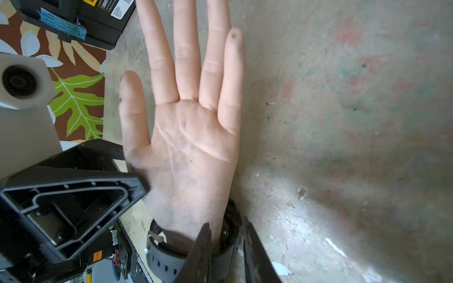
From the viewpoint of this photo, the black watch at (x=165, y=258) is 10.8 cm away.
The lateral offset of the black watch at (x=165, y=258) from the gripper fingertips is 4.1 cm left.
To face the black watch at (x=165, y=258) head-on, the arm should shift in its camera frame down.
